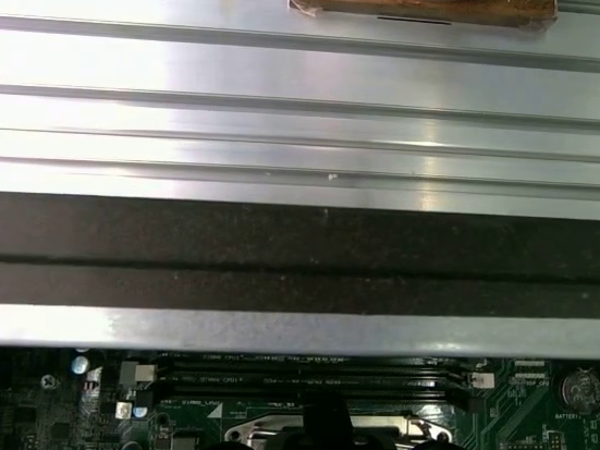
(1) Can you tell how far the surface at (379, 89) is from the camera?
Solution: About 249 millimeters.
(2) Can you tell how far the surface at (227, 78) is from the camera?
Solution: About 243 millimeters.
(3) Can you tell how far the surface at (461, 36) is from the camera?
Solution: About 254 millimeters.
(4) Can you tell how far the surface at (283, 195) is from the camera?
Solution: About 243 millimeters.
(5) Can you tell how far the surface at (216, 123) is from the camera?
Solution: About 240 millimeters.
